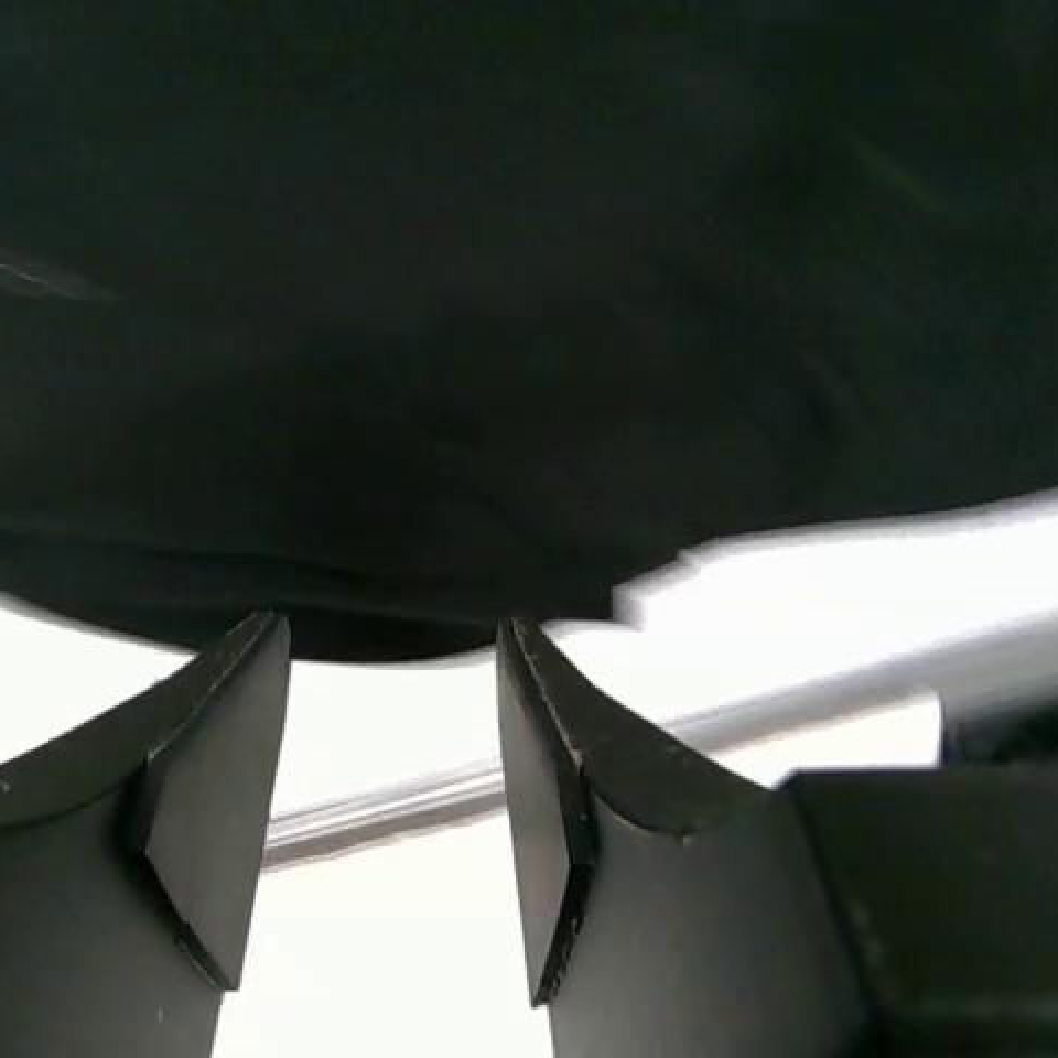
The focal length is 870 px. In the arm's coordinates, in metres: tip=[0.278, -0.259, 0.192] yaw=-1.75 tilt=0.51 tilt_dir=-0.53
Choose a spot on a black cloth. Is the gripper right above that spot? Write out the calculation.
Black cloth: at (389, 320)
Where the gripper would land: (323, 407)
Offset right in the image ~ 0.021 m
Offset up in the image ~ 0.028 m
Image right, in the arm's axes = (cos(yaw), sin(yaw)) = (cos(-1.75), sin(-1.75)) = (-0.178, -0.984)
Image up, in the arm's axes = (-sin(yaw), cos(yaw)) = (0.984, -0.178)
Move = offset right * image right + offset up * image up = 0.021 * (-0.178, -0.984) + 0.028 * (0.984, -0.178) = (0.024, -0.026) m
Goal = tip + move = (0.278, -0.259) + (0.024, -0.026) = (0.302, -0.285) m
Distance to move = sqrt(0.024**2 + (-0.026)**2) = 0.035 m
Lined up (within 0.02 m)? 0.035 >= 0.02, so no
